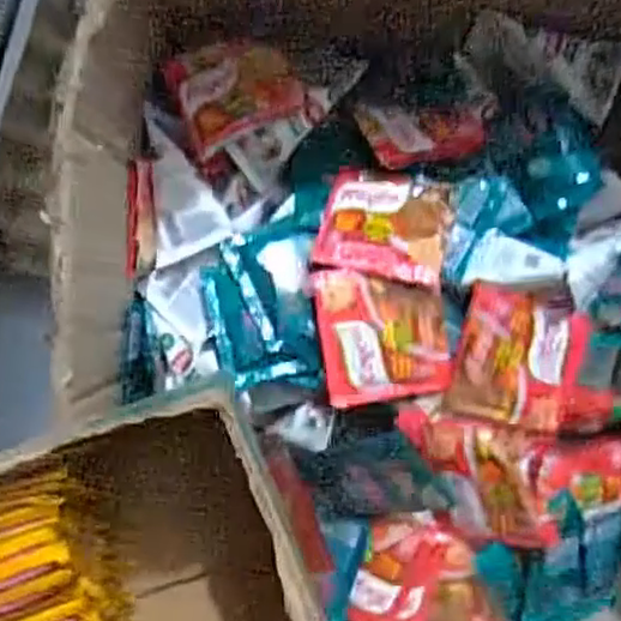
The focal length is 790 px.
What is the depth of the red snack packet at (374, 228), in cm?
49.5
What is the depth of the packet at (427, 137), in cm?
51.4
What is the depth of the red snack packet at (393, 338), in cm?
48.0
